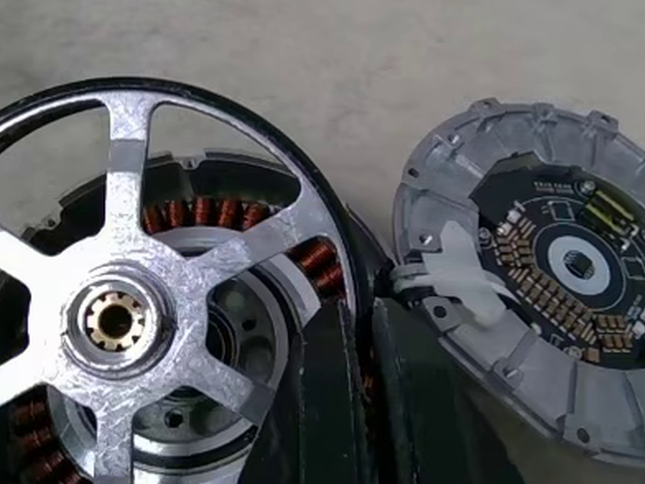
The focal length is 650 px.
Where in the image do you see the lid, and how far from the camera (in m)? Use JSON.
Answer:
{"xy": [581, 280], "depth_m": 0.138}

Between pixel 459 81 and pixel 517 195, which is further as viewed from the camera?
pixel 459 81

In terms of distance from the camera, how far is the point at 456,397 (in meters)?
0.07

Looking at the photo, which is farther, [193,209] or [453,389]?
[193,209]

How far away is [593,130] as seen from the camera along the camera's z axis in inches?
5.97

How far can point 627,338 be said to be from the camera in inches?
5.19

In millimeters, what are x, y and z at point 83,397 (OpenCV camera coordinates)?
(-34, 22, 91)

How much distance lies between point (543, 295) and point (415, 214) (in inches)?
1.25

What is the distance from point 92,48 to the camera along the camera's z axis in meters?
0.20

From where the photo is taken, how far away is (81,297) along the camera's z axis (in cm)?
9.2

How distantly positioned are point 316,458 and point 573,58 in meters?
0.17

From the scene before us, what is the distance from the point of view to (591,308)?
0.14 meters

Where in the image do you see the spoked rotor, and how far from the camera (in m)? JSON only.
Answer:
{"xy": [114, 321], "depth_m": 0.094}

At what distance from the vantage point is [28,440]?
0.10 metres

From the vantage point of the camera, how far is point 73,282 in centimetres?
9.2

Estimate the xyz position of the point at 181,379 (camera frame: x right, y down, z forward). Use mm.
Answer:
(-20, 20, 93)

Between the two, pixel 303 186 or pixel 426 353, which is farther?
pixel 303 186

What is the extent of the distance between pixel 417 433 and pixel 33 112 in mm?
71
